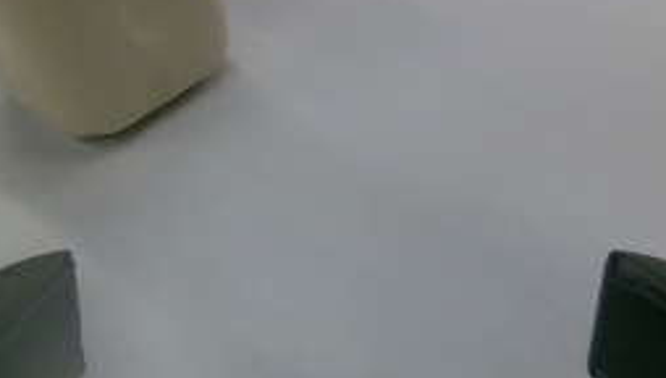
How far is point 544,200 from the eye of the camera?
18.3cm

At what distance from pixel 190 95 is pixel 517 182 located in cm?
12.6

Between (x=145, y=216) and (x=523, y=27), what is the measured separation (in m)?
0.17

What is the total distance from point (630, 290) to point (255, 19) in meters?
0.21

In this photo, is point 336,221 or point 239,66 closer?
point 336,221

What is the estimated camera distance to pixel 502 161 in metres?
0.20

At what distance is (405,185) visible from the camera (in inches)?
7.44

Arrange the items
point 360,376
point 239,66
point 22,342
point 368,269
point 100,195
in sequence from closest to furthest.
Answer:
point 22,342
point 360,376
point 368,269
point 100,195
point 239,66

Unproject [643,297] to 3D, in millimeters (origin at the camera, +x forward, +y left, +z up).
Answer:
(83, -44, -16)

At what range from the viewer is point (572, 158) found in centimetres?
19.6

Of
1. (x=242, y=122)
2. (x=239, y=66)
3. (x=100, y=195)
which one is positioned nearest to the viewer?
(x=100, y=195)

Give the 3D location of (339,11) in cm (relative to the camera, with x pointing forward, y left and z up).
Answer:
(26.6, -0.2, 8.0)

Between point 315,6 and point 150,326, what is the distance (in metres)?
0.17

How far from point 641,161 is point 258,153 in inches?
4.96

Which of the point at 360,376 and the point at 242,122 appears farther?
the point at 242,122

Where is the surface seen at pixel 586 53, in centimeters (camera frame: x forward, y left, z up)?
(23.8, -9.9, 5.3)

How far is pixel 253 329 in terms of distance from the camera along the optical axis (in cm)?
15.2

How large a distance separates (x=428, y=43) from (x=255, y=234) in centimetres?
12.1

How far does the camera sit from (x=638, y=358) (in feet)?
0.28

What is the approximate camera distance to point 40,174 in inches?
7.69

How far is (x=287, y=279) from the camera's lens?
163 millimetres

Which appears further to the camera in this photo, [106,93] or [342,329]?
[106,93]

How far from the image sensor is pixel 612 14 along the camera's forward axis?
10.16 inches
